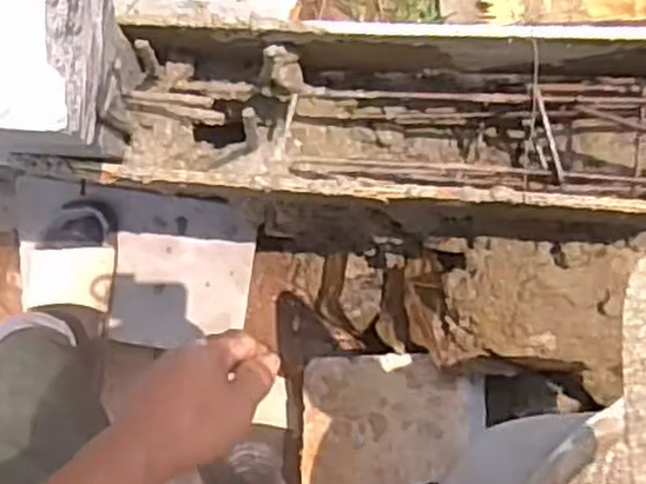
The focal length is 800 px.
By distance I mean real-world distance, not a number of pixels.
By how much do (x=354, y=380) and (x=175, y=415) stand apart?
22.43 inches

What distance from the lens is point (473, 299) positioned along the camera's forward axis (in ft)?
2.75

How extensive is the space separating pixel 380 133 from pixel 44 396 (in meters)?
0.40

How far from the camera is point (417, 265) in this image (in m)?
0.94

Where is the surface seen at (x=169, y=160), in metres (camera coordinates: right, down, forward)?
(-0.125, -0.065, 0.635)

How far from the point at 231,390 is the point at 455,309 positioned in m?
0.40

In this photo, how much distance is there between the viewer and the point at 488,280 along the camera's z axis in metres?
0.83

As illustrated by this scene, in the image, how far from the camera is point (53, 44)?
1.124 ft

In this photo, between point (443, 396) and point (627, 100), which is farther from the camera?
point (443, 396)

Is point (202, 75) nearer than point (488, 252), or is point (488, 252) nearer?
point (202, 75)

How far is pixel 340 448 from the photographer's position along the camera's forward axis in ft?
3.29

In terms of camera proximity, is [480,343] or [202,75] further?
[480,343]

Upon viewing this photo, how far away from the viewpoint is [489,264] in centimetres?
82.5

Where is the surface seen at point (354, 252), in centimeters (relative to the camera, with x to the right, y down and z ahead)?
(3.5, 1.2, 105.6)

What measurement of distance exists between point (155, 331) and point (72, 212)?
7.38 inches

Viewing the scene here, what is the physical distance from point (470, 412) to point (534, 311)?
19.2 cm

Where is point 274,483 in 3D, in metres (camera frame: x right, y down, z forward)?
(-0.068, 0.304, 1.053)

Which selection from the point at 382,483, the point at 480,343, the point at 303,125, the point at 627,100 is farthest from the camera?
the point at 382,483

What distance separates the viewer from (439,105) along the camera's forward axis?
79.6 cm

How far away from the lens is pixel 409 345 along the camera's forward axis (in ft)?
3.20

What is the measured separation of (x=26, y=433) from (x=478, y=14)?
1.05 meters

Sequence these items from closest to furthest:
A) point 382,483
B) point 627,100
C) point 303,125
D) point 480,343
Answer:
point 627,100 < point 303,125 < point 480,343 < point 382,483

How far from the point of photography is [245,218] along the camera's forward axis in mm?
1028
